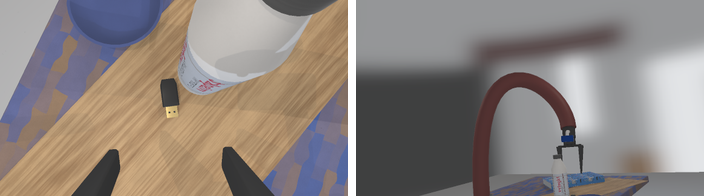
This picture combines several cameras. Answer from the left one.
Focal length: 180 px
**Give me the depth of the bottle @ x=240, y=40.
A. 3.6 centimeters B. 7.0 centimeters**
B.

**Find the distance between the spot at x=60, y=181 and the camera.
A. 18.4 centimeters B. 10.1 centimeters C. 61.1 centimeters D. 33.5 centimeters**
A.

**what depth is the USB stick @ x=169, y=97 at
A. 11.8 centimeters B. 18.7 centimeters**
B.

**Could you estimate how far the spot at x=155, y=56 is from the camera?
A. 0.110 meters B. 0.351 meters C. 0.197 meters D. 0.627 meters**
C.

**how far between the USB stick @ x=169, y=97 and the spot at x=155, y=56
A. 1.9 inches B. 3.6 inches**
A.

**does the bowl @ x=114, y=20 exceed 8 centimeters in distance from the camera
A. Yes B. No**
A.

